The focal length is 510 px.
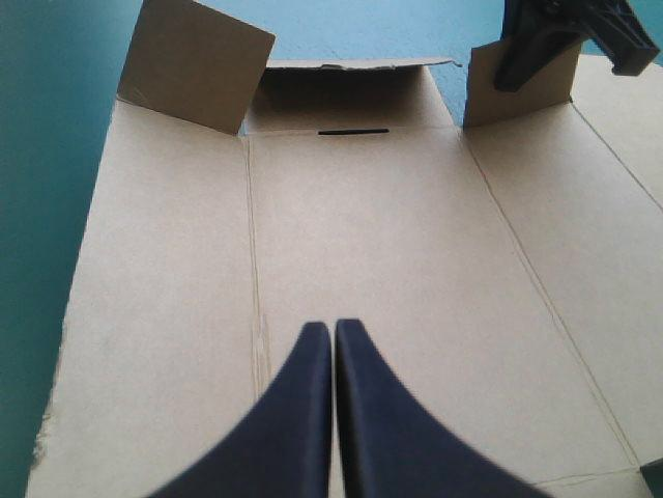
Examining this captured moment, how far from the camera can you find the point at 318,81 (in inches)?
19.05

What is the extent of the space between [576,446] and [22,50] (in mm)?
559

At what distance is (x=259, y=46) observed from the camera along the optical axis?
381 mm

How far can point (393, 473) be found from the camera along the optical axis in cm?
6.2

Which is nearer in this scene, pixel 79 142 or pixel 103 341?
pixel 103 341

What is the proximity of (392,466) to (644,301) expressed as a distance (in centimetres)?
32.8

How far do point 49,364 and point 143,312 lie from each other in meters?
0.061

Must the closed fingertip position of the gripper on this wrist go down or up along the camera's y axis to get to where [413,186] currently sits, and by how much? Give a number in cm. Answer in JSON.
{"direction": "up", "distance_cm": 6.0}

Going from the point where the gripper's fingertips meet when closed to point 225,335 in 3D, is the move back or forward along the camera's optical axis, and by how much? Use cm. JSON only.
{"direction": "forward", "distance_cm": 16.2}

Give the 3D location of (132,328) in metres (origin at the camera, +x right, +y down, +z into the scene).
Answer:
(-0.102, 0.055, 0.271)

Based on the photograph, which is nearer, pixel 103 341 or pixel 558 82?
pixel 103 341

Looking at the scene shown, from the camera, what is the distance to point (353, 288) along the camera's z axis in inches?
12.47

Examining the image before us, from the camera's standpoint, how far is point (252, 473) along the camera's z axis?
0.063 meters

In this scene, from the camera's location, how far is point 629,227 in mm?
371

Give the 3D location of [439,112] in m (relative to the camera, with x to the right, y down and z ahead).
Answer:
(0.100, -0.099, 0.459)

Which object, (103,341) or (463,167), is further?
(463,167)

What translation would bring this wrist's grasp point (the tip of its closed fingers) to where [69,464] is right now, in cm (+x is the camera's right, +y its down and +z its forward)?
(-11.2, 7.2, 10.2)

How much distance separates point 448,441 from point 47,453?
8.63 inches

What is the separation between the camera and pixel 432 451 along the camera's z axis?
67 mm

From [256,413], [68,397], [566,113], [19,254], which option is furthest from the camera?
[566,113]

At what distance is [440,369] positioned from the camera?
0.291 m

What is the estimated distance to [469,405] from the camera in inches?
10.94

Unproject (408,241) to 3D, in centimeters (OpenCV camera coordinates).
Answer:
(5.5, 1.2, 34.6)

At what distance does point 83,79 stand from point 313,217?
273mm

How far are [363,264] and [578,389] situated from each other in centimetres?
14.1

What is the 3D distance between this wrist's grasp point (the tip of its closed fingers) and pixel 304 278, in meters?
0.199

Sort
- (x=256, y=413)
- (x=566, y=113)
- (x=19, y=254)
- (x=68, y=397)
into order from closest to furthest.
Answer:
(x=256, y=413) → (x=68, y=397) → (x=19, y=254) → (x=566, y=113)
